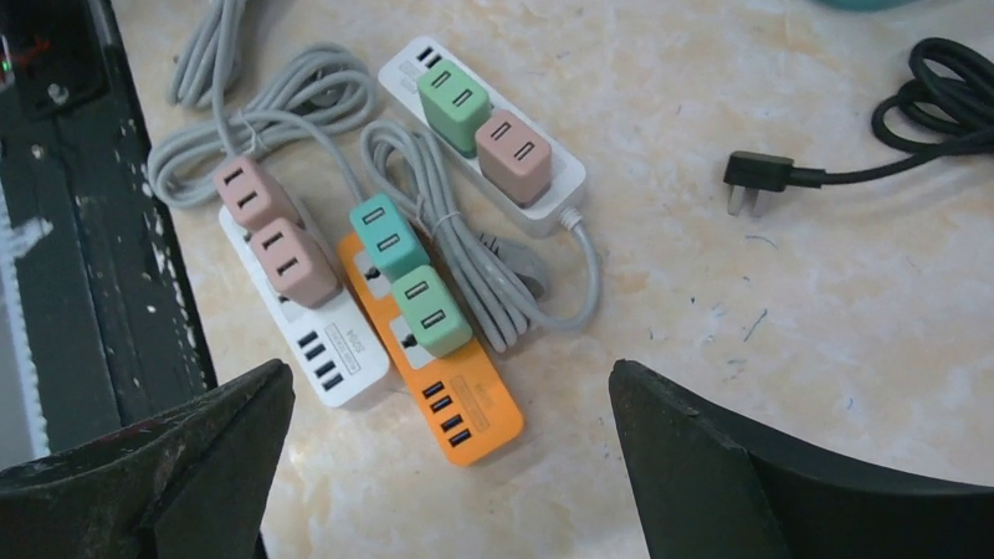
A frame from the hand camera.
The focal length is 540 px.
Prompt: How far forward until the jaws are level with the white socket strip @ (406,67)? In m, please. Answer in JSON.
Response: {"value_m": 0.275}

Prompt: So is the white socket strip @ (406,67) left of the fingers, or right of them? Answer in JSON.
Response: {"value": "left"}

